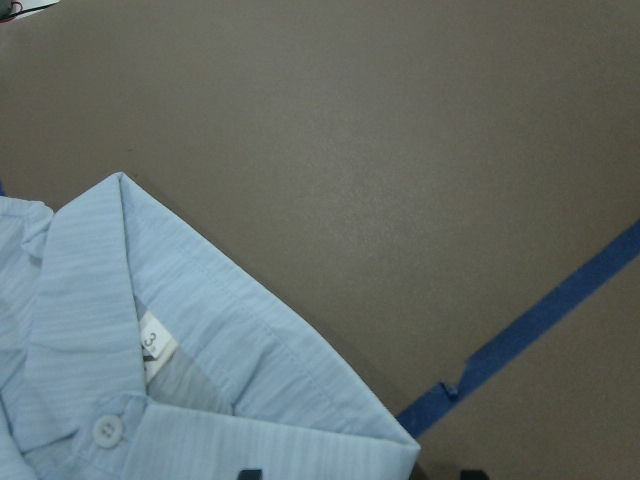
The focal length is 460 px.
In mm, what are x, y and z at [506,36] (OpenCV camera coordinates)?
(99, -108, 246)

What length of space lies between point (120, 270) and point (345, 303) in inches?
4.43

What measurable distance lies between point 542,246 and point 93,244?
20.8 centimetres

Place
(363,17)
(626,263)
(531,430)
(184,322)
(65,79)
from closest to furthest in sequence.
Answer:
(531,430) < (626,263) < (184,322) < (363,17) < (65,79)

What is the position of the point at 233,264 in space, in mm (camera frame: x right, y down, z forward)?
(-40, 12, 212)

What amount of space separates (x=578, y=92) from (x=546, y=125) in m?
0.03

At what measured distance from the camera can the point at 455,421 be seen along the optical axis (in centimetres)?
15.9

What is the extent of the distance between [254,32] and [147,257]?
0.16 meters

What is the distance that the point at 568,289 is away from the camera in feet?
0.57

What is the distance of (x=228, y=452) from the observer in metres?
0.17

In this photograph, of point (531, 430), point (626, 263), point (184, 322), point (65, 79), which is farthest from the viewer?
point (65, 79)

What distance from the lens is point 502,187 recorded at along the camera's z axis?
20.2cm

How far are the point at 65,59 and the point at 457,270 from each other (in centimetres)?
30.5

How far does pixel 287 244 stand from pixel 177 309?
5.7 cm

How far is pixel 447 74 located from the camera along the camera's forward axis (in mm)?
242

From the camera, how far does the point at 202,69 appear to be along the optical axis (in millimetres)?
288

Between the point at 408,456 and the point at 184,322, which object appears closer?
the point at 408,456

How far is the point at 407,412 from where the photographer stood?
166mm

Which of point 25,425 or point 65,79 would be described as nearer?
point 25,425

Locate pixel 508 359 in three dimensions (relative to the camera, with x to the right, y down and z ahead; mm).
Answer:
(68, 44, 167)

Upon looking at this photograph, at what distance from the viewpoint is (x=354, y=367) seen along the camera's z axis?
177 mm

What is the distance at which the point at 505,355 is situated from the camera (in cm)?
16.8

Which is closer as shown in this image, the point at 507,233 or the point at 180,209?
the point at 507,233
